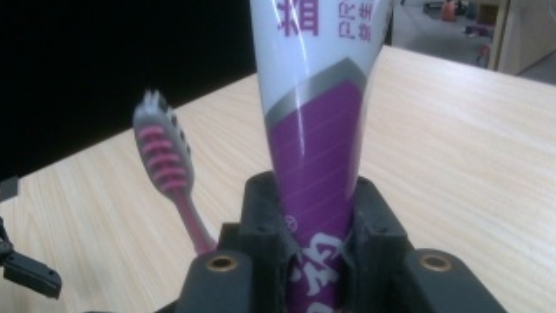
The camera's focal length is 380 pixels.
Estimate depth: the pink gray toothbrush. 10.7 cm.
